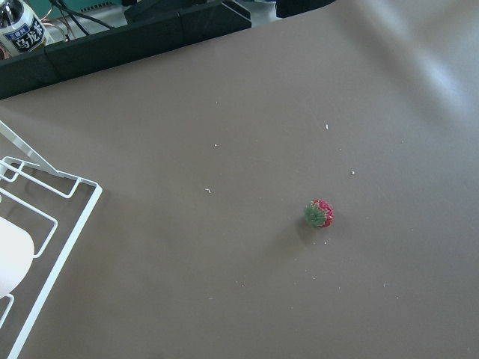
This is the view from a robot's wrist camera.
Operator: How wide does the hand have to open to take the strawberry near x=319, y=212?
Robot: 0.03 meters
Operator: Estimate how far from the lens the strawberry near x=319, y=212 is.
Robot: 0.37 meters
